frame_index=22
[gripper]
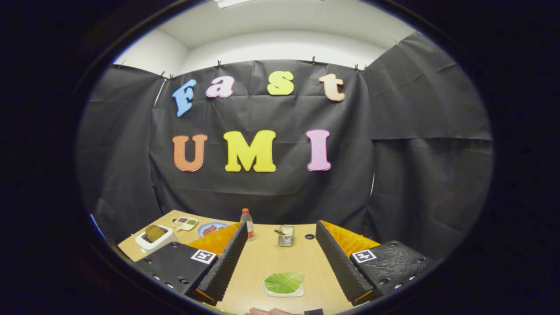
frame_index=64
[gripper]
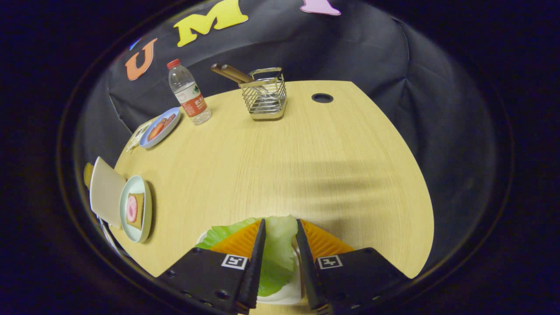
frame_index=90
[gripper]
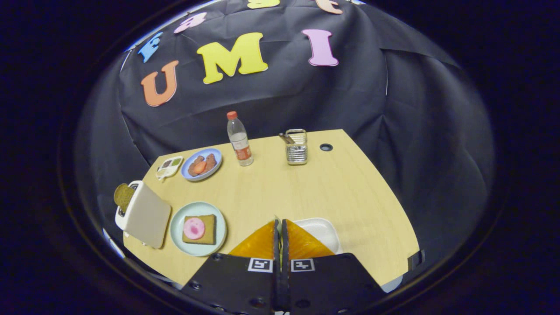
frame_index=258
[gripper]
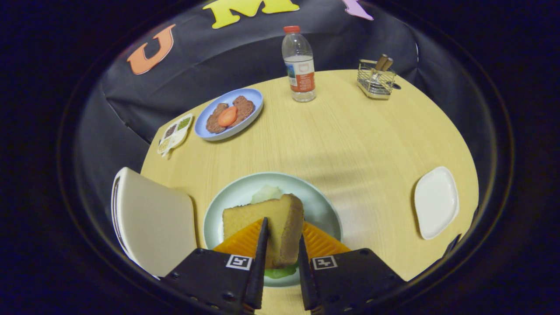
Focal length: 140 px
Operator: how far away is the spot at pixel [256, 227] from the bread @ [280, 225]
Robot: About 1.0 inches
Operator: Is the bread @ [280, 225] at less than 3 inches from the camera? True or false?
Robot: False
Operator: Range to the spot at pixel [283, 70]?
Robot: About 19.2 inches
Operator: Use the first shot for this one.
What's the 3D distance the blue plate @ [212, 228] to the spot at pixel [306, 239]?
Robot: About 21.5 inches
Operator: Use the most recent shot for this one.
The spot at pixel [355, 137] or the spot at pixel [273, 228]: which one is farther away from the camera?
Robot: The spot at pixel [355, 137]
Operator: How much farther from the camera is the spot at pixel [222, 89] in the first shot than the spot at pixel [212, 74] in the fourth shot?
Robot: 16.6 inches
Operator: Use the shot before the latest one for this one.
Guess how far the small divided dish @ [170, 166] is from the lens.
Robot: About 21.4 inches
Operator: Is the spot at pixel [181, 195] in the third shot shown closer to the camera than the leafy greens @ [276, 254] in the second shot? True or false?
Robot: False
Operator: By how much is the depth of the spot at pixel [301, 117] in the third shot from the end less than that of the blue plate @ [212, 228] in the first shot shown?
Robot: 14.6 inches
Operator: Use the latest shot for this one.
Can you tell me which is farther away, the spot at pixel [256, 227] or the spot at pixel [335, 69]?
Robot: The spot at pixel [335, 69]
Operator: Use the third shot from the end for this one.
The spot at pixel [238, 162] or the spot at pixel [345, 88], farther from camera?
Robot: The spot at pixel [345, 88]
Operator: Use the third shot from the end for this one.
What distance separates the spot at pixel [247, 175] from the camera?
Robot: About 8.3 inches
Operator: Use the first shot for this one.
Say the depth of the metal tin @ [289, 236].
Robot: About 23.0 inches
